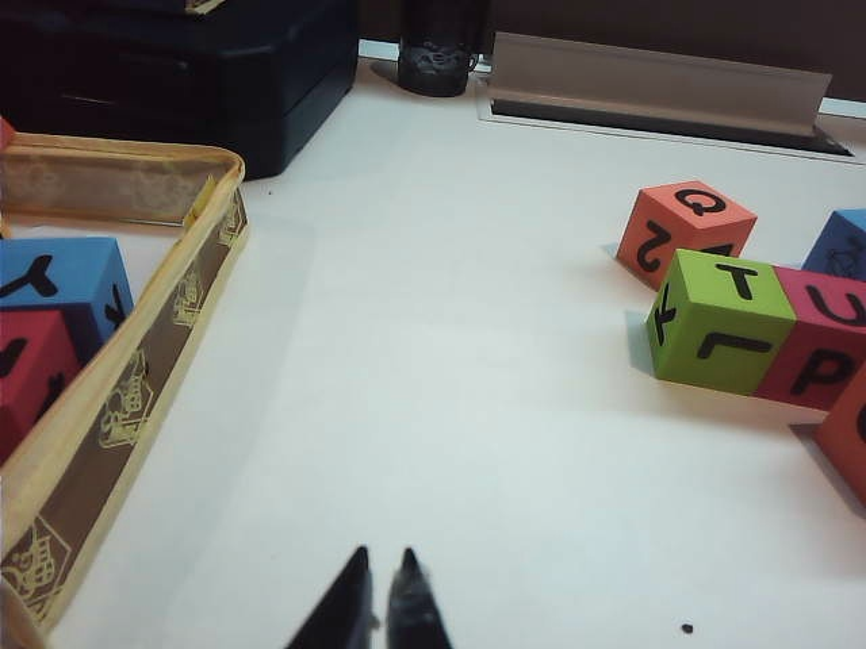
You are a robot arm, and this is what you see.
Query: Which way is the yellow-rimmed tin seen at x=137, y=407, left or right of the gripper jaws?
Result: left
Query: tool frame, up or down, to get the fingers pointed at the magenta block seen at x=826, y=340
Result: down
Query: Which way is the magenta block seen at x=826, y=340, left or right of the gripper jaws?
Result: right
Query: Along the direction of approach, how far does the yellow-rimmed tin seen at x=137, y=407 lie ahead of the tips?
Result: about 13.2 centimeters
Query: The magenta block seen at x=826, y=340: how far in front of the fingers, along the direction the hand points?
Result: about 18.7 centimeters
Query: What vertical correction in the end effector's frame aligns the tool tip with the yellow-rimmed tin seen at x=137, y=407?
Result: 6.7 centimeters down
